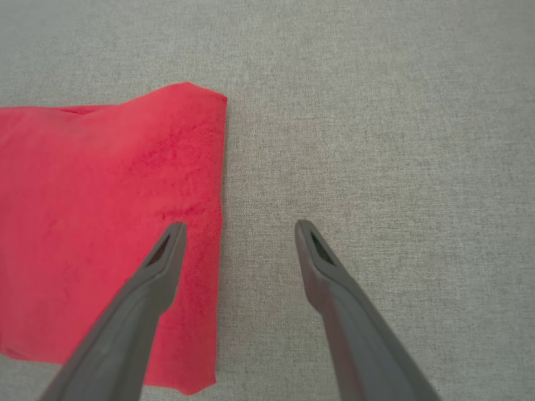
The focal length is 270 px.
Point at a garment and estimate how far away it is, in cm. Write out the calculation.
Pixel: (59, 223)
Edge pixels: (52, 363), (62, 107)
Size in the image = √((62 - 52)² + (363 - 107)²) = 256 px
Actual size ≈ 15.4 cm
Depth = focal length · actual size / size in the image = 270 · 15.4 / 256 = 16.2 cm
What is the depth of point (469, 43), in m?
0.178
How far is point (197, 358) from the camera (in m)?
0.142
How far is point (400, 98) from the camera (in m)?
0.171
